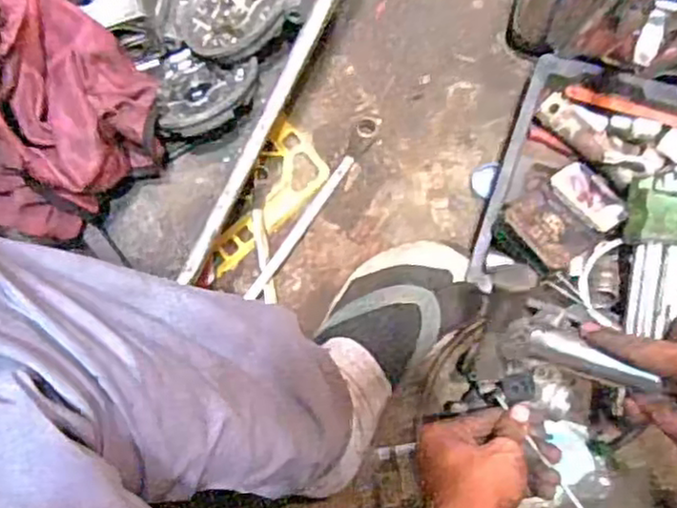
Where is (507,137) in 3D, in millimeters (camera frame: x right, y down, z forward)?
(145, -100, 663)

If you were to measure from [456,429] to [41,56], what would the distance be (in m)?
0.424

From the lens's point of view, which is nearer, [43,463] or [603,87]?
[43,463]

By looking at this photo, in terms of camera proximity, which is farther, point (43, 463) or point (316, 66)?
point (316, 66)

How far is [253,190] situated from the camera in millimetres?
663

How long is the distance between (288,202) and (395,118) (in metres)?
0.123

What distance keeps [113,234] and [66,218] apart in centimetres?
5.2

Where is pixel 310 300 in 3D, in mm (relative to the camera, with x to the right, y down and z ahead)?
(-29, 45, 655)

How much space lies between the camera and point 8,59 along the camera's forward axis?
19.62 inches

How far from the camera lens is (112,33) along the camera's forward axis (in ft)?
1.857

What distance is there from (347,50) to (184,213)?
0.213 meters

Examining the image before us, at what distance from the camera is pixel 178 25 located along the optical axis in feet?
2.104

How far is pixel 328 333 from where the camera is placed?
0.607 m

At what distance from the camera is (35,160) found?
0.517 m

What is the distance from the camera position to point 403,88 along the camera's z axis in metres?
0.672

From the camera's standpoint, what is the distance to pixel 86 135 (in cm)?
53.0

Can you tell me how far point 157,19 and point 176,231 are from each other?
18.5 centimetres

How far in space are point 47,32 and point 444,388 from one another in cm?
44.5

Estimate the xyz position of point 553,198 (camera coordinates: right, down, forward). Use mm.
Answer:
(175, -43, 621)

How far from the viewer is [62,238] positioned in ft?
1.889
